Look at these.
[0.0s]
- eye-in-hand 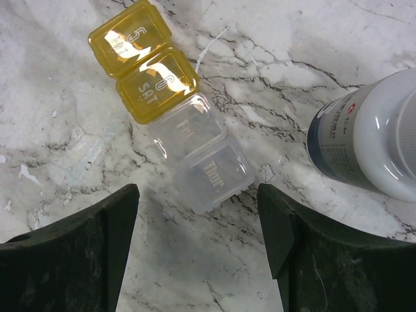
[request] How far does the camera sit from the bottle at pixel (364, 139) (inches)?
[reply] 3.6 inches.
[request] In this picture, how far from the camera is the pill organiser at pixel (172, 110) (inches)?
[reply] 5.4 inches.
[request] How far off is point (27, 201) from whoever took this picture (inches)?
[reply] 6.7 inches.
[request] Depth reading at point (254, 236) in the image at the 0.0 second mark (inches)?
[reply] 6.3 inches.
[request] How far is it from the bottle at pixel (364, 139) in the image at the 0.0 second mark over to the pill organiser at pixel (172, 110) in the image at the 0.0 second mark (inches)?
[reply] 3.6 inches.
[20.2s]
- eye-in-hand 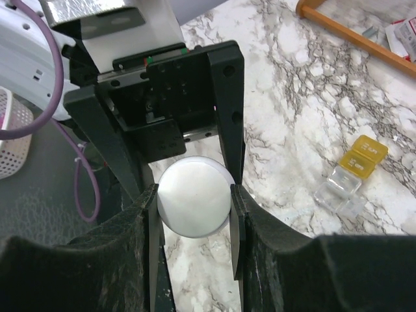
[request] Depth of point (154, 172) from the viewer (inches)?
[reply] 19.4 inches.
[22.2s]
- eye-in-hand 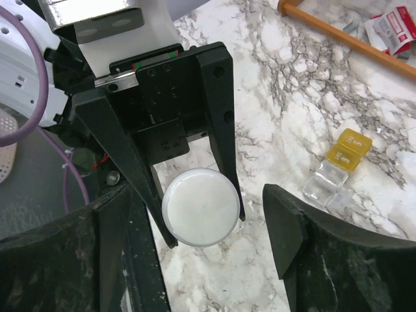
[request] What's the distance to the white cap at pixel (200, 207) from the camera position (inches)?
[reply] 5.4 inches.
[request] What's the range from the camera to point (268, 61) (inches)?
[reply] 19.2 inches.
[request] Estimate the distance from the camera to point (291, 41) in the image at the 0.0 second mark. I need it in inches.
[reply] 6.1 inches.
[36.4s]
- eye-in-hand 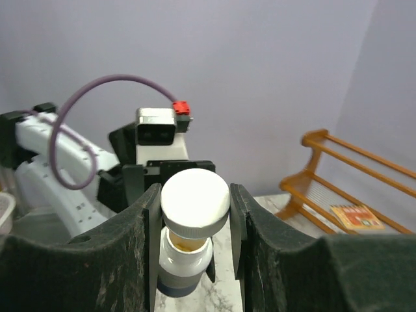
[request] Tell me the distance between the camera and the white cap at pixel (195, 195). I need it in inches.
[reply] 5.4 inches.
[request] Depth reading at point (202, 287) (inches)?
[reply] 23.4 inches.
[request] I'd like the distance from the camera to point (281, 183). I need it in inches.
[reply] 28.0 inches.
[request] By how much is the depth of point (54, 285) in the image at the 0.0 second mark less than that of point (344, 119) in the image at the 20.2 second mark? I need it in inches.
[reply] 13.4 inches.
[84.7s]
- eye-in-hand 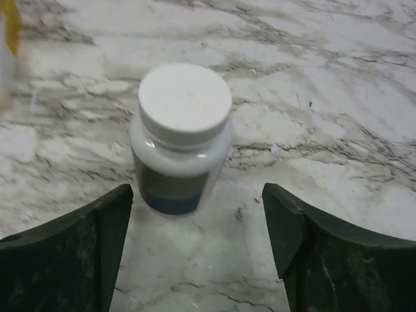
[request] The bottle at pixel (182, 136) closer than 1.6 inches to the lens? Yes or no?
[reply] No.
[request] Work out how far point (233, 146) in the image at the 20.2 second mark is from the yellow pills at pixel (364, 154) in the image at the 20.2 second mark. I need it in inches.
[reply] 10.4 inches.
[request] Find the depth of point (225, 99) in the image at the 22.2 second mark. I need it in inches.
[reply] 6.8 inches.
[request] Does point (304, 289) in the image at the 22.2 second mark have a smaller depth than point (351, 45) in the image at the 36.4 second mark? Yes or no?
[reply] Yes.
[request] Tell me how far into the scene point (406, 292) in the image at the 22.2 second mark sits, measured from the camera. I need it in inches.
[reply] 2.0 inches.
